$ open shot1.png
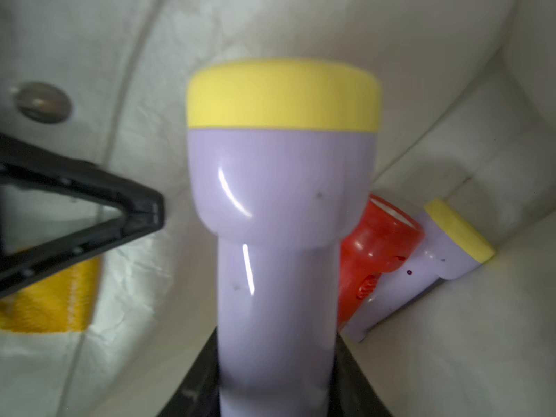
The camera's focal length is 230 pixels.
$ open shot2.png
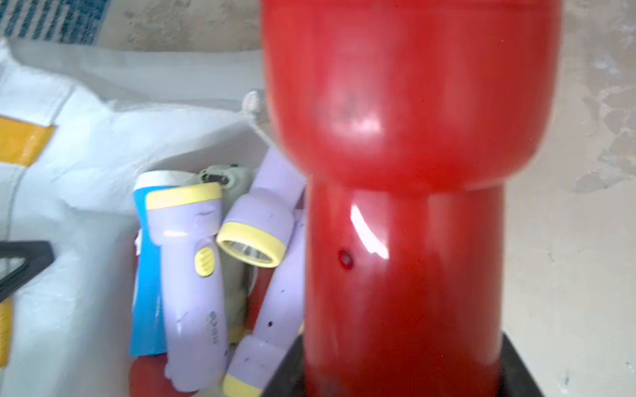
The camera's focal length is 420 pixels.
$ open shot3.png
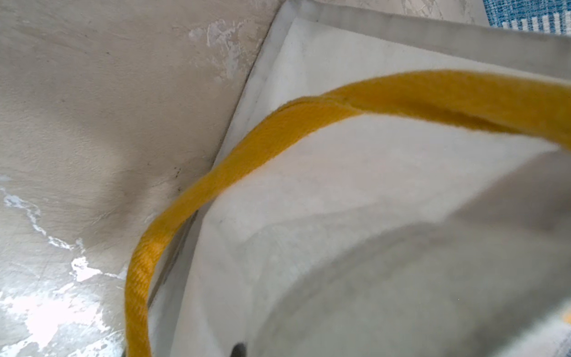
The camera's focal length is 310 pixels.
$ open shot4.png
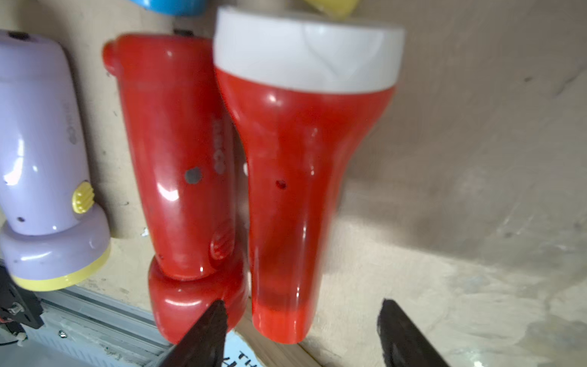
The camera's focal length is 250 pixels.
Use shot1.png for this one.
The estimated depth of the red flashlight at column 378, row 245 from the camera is 14.4 cm.
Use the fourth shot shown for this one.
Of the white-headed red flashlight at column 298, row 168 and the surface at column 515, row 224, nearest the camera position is the white-headed red flashlight at column 298, row 168.
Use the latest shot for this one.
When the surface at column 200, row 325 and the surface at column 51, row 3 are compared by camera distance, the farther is the surface at column 51, row 3.
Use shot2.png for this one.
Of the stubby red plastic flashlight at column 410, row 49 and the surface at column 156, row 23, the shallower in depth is the stubby red plastic flashlight at column 410, row 49.
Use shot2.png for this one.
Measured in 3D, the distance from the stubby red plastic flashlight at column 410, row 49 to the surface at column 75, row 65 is 22.9 cm.
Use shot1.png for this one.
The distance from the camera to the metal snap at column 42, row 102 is 6.7 cm.
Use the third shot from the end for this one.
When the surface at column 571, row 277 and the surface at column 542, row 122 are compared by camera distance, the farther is the surface at column 571, row 277.
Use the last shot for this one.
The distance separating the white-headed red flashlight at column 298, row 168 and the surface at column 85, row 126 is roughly 14.1 cm.
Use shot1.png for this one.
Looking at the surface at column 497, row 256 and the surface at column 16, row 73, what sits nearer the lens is the surface at column 16, row 73.
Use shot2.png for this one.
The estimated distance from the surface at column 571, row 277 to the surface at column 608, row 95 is 13.3 cm.
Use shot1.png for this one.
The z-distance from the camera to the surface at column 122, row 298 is 11.8 cm.
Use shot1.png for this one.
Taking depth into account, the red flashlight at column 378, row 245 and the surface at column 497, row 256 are 8.2 cm apart.
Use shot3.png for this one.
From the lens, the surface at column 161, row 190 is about 19.4 cm away.
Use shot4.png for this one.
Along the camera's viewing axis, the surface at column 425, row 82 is 8.3 cm out.
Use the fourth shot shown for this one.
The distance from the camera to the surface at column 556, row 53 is 7.0 cm.
